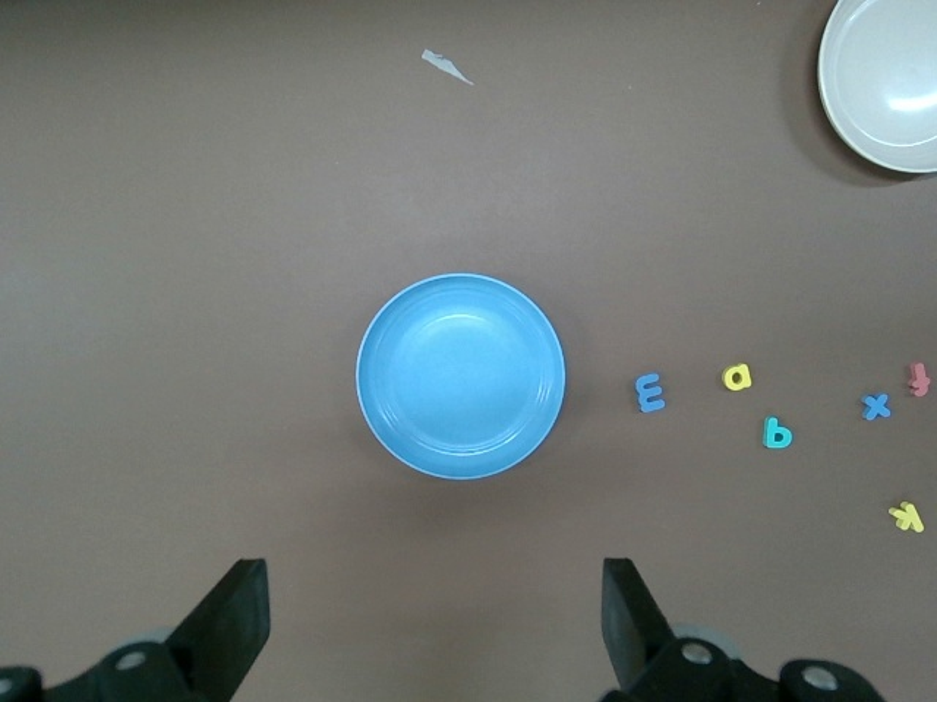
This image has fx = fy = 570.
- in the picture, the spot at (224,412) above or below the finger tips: above
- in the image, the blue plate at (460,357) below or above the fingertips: above
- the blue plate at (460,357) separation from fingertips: 39 cm
